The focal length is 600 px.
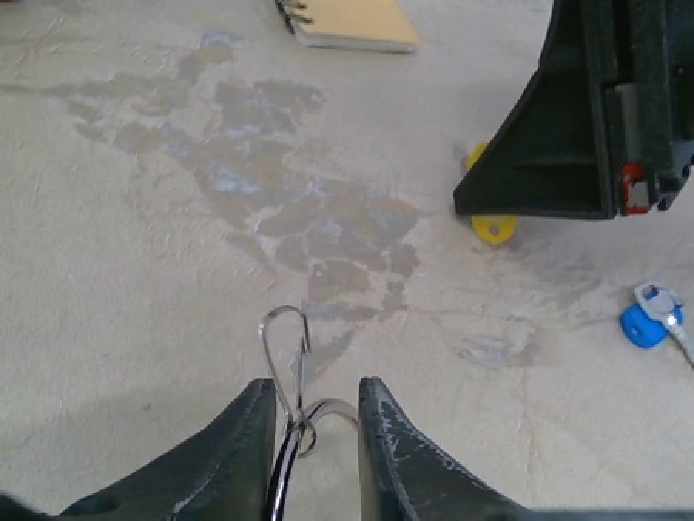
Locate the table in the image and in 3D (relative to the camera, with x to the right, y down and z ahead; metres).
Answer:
(543, 409), at (0.083, 0.063, 0.248)

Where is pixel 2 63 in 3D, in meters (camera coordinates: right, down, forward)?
(-0.147, -0.084, 0.258)

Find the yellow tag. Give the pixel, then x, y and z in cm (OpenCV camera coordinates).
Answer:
[489,225], at (7.1, -1.7, 29.7)

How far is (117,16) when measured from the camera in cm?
30.3

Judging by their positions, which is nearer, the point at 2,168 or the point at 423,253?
the point at 2,168

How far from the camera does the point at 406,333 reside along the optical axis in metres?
0.25

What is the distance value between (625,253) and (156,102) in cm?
25.8

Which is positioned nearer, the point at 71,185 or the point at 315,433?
the point at 315,433

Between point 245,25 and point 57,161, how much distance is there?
0.14 m

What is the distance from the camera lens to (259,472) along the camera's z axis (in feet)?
0.38

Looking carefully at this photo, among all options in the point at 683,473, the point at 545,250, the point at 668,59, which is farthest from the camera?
the point at 545,250

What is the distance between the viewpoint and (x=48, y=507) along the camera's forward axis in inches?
6.53

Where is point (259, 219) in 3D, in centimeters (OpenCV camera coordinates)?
(-3.7, -1.7, 25.7)

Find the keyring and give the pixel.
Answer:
[293,447]

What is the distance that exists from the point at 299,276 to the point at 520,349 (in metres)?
0.10

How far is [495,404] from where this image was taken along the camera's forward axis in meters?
0.24

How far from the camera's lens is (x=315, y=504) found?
0.630 ft

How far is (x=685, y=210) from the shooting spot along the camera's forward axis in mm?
383

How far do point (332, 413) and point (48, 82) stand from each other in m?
0.19

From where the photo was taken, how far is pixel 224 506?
3.20 inches
